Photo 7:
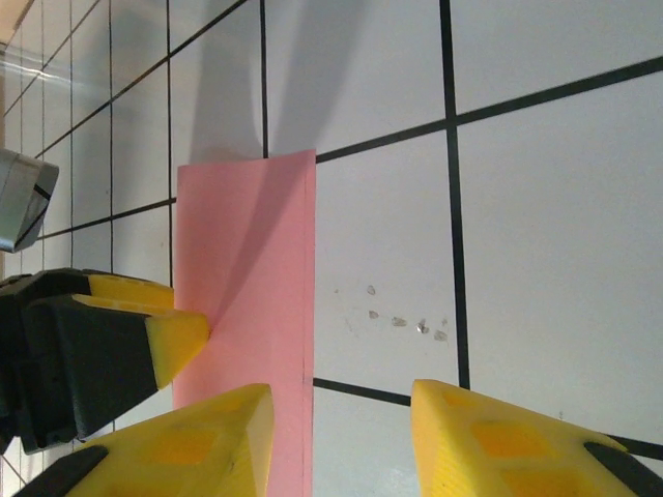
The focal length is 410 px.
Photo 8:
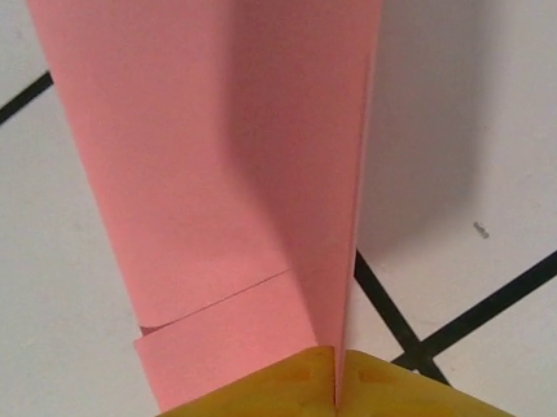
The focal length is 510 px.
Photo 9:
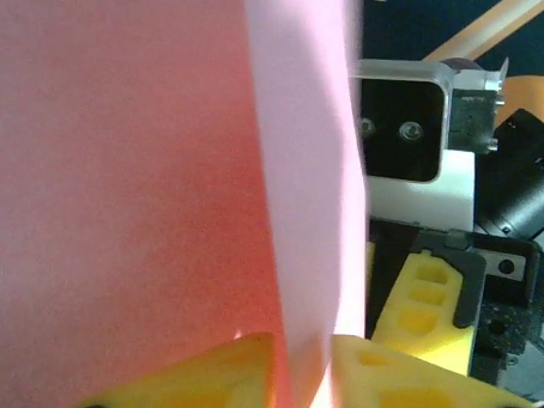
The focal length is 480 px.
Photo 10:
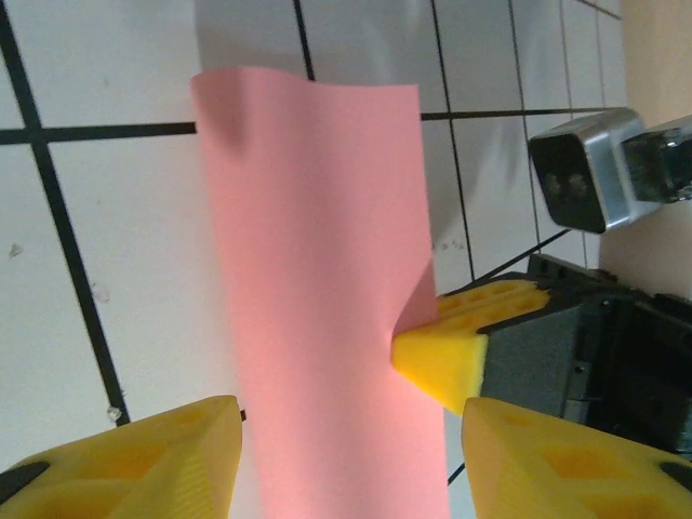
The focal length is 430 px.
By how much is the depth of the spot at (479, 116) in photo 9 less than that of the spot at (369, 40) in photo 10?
1.2 inches
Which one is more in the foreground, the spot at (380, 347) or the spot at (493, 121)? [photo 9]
The spot at (380, 347)
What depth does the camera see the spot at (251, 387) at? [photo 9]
Roughly 2.8 inches
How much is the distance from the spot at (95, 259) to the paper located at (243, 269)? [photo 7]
Roughly 8.5 inches
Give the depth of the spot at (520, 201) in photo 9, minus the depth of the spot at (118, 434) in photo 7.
6.5 inches
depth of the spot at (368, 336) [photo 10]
Roughly 6.6 inches
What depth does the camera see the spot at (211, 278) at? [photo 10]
Roughly 5.7 inches
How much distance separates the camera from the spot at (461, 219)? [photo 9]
Roughly 7.6 inches
